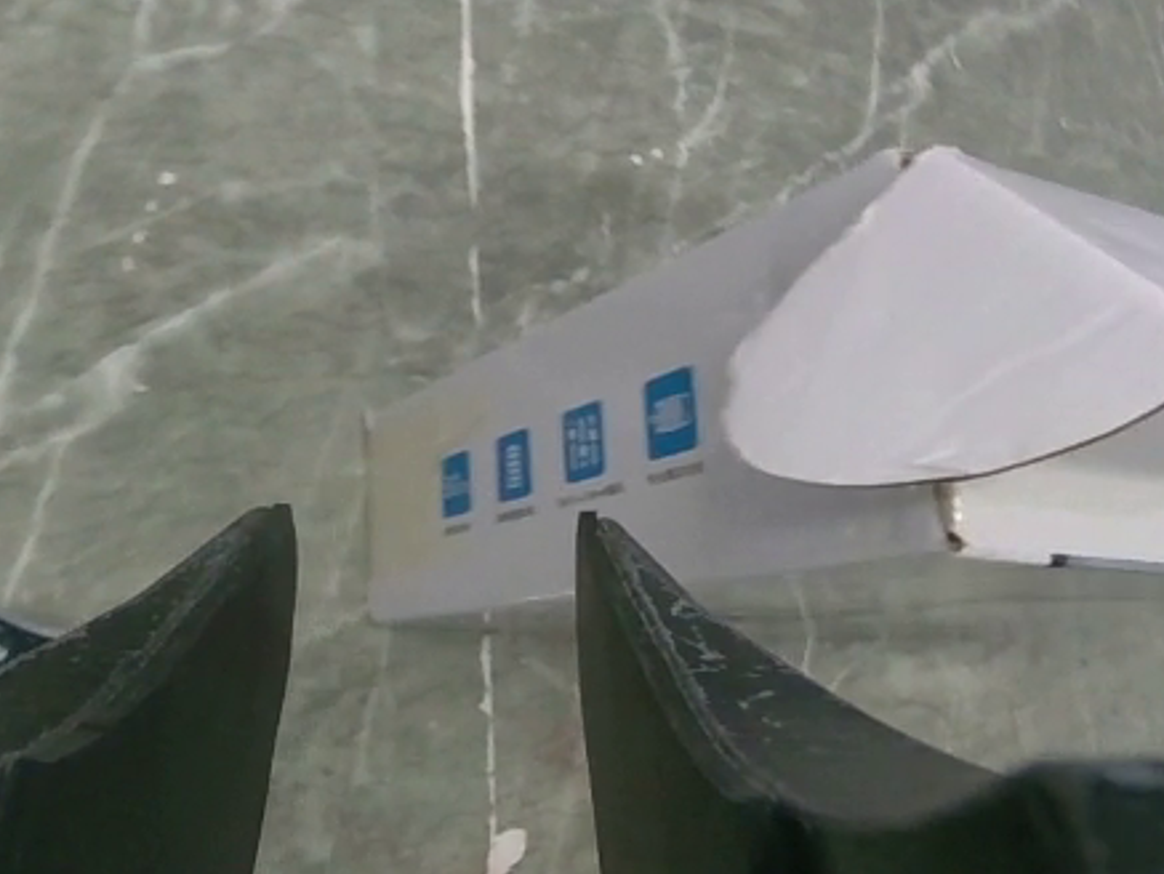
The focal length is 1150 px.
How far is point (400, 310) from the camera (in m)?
0.361
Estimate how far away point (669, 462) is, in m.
0.218
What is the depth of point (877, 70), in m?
0.501
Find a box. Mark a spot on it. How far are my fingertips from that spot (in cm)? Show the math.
Where the fingertips would meet: pixel (434, 537), depth ≈ 14.9 cm
Box: pixel (968, 366), depth ≈ 15.3 cm
Forward = object depth − fingertip depth = 15.3 − 14.9 = 0.4 cm
Right of the fingertips ≈ 7.1 cm
Down from the fingertips ≈ -2.2 cm
Distance = √(forward² + right² + down²) = √(0.4² + 7.1² + (-2.2)²) = 7.4 cm
